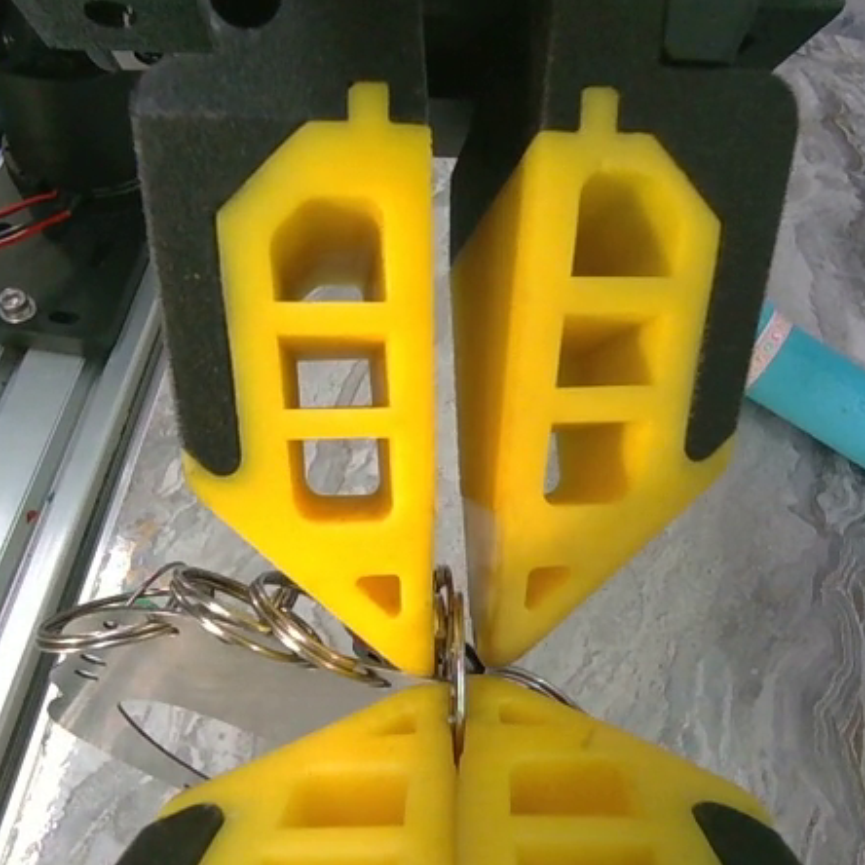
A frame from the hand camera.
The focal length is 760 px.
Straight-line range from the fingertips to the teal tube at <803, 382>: 256 millimetres.
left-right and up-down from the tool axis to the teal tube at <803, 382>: Right 141 millimetres, down 38 millimetres.
